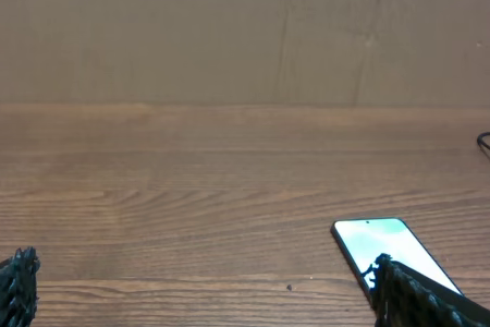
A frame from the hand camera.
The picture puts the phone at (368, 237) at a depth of 0.337 m.
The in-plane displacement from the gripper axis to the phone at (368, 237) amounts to 0.153 m to the right and 0.151 m down.
